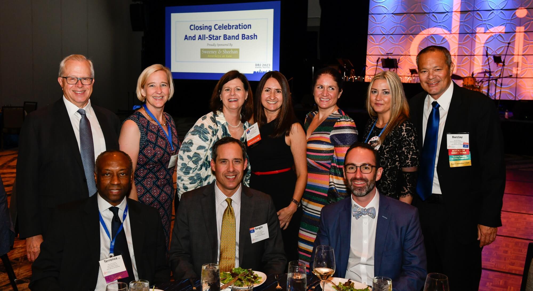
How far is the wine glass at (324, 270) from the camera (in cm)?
173.7
